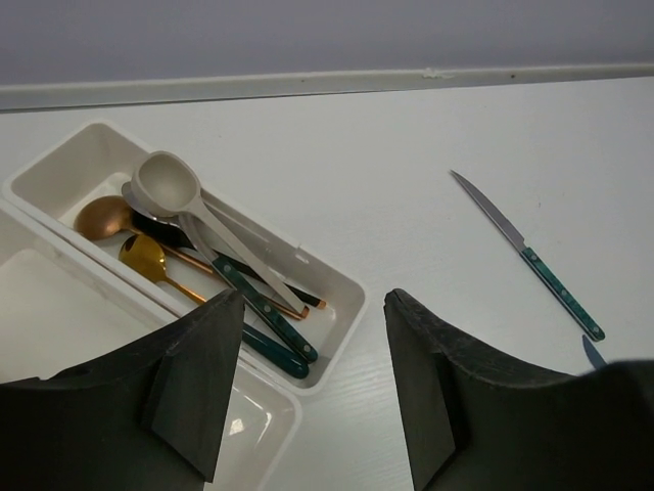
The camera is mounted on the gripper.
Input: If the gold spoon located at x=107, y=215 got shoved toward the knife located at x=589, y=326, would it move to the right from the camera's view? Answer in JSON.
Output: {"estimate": "yes"}
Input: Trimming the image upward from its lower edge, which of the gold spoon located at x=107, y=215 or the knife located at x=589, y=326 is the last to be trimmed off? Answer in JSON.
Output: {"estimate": "the gold spoon"}
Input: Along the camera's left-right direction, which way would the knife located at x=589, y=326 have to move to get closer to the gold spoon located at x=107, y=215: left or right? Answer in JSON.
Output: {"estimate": "left"}
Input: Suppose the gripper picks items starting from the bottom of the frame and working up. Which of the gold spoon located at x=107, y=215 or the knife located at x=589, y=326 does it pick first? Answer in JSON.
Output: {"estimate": "the knife"}
